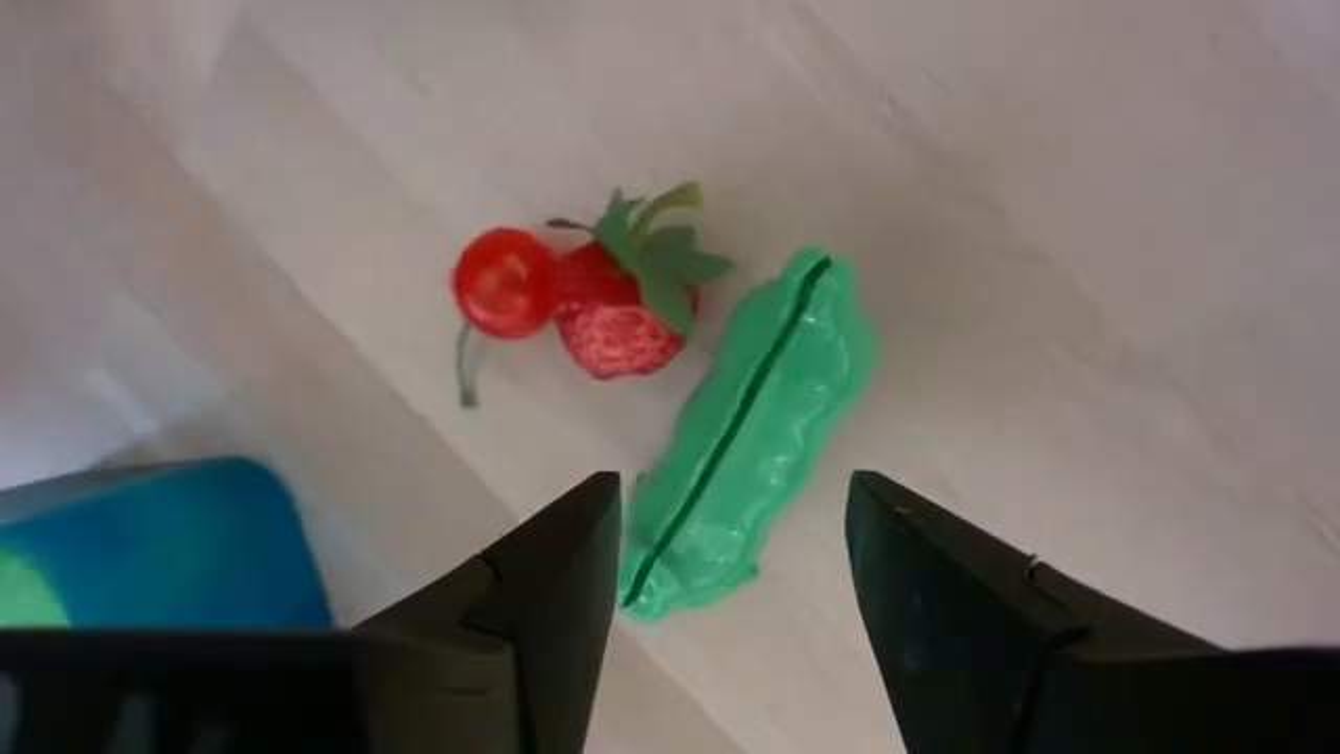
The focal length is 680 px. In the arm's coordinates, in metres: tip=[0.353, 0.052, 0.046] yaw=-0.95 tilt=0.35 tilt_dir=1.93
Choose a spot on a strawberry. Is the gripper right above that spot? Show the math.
Strawberry: pixel (631, 279)
Spot straight below the gripper: (764, 462)
Error right in the picture ≈ -0.029 m
Error up in the picture ≈ 0.032 m
Picture right, in the arm's axes = (cos(yaw), sin(yaw)) = (cos(-0.95), sin(-0.95)) = (0.582, -0.813)
Picture up, in the arm's axes = (-sin(yaw), cos(yaw)) = (0.813, 0.582)
Move = error right * picture right + error up * picture up = -0.029 * (0.582, -0.813) + 0.032 * (0.813, 0.582) = (0.009, 0.042) m
Target = tip + move = (0.353, 0.052) + (0.009, 0.042) = (0.362, 0.094) m
Distance to move = sqrt(0.009^2 + 0.042^2) = 0.043 m
Lined up (within 0.02 m)? 0.043 >= 0.02, so no
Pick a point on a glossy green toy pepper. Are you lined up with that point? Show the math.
Glossy green toy pepper: pixel (784, 384)
Spot straight below the gripper: (764, 462)
Error right in the picture ≈ 0.003 m
Error up in the picture ≈ 0.015 m
Picture right, in the arm's axes = (cos(yaw), sin(yaw)) = (cos(-0.95), sin(-0.95)) = (0.582, -0.813)
Picture up, in the arm's axes = (-sin(yaw), cos(yaw)) = (0.813, 0.582)
Move = error right * picture right + error up * picture up = 0.003 * (0.582, -0.813) + 0.015 * (0.813, 0.582) = (0.014, 0.006) m
Target = tip + move = (0.353, 0.052) + (0.014, 0.006) = (0.367, 0.058) m
Distance to move = sqrt(0.014^2 + 0.006^2) = 0.015 m
Lined up (within 0.02 m)? 0.015 < 0.02, so yes
